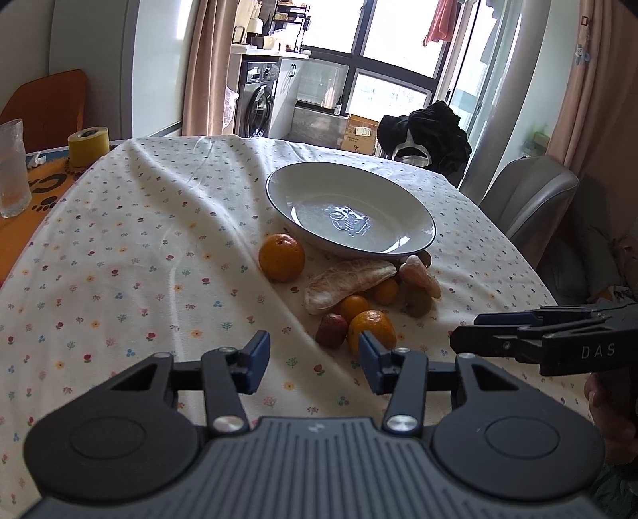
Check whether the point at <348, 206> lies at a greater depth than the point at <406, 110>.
No.
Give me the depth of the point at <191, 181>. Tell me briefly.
I'd estimate 0.38 m.
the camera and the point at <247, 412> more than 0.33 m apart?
No.
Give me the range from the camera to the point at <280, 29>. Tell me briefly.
The depth is 2.11 m.
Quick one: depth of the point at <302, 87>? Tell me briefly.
About 2.58 m.
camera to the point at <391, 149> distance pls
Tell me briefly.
Estimated at 1.27 m.
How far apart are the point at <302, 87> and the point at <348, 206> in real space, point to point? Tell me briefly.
Roughly 2.78 m in a straight line.
